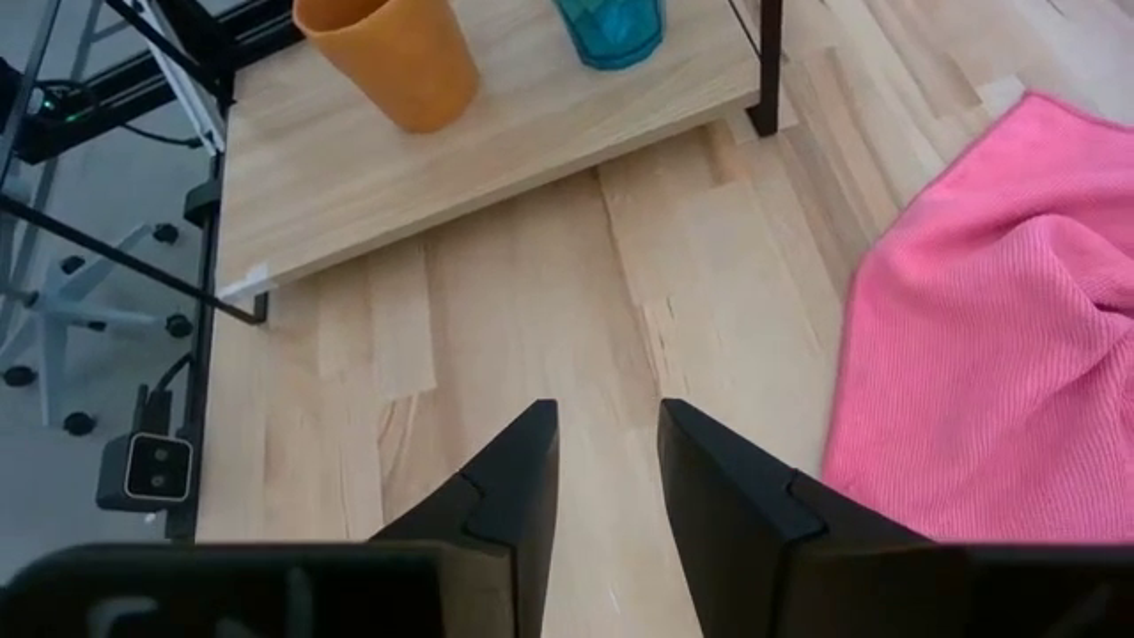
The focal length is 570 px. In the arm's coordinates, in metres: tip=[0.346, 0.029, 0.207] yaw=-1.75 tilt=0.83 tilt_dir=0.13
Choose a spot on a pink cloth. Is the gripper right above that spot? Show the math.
Pink cloth: pixel (982, 442)
Spot straight below the gripper: (715, 522)
Offset right in the picture ≈ 0.125 m
Offset up in the picture ≈ 0.030 m
Picture right, in the arm's axes = (cos(yaw), sin(yaw)) = (cos(-1.75), sin(-1.75)) = (-0.178, -0.984)
Picture up, in the arm's axes = (-sin(yaw), cos(yaw)) = (0.984, -0.178)
Move = offset right × picture right + offset up × picture up = 0.125 × (-0.178, -0.984) + 0.030 × (0.984, -0.178) = (0.007, -0.128) m
Goal = tip + move = (0.346, 0.029) + (0.007, -0.128) = (0.353, -0.099) m
Length of the move = √(0.007² + (-0.128)²) = 0.128 m
Lined up (within 0.02 m)? 0.128 ≥ 0.02, so no
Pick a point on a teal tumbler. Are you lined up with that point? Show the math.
Teal tumbler: pixel (615, 27)
Spot straight below the gripper: (715, 522)
Offset right in the picture ≈ -0.023 m
Offset up in the picture ≈ 0.279 m
Picture right, in the arm's axes = (cos(yaw), sin(yaw)) = (cos(-1.75), sin(-1.75)) = (-0.178, -0.984)
Picture up, in the arm's axes = (-sin(yaw), cos(yaw)) = (0.984, -0.178)
Move = offset right × picture right + offset up × picture up = -0.023 × (-0.178, -0.984) + 0.279 × (0.984, -0.178) = (0.279, -0.027) m
Goal = tip + move = (0.346, 0.029) + (0.279, -0.027) = (0.625, 0.002) m
Length of the move = √(0.279² + (-0.027)²) = 0.280 m
Lined up (within 0.02 m)? 0.280 ≥ 0.02, so no
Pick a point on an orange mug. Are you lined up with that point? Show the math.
Orange mug: pixel (392, 41)
Spot straight below the gripper: (715, 522)
Offset right in the picture ≈ -0.144 m
Offset up in the picture ≈ 0.254 m
Picture right, in the arm's axes = (cos(yaw), sin(yaw)) = (cos(-1.75), sin(-1.75)) = (-0.178, -0.984)
Picture up, in the arm's axes = (-sin(yaw), cos(yaw)) = (0.984, -0.178)
Move = offset right × picture right + offset up × picture up = -0.144 × (-0.178, -0.984) + 0.254 × (0.984, -0.178) = (0.276, 0.096) m
Goal = tip + move = (0.346, 0.029) + (0.276, 0.096) = (0.622, 0.125) m
Length of the move = √(0.276² + 0.096²) = 0.292 m
Lined up (within 0.02 m)? 0.292 ≥ 0.02, so no
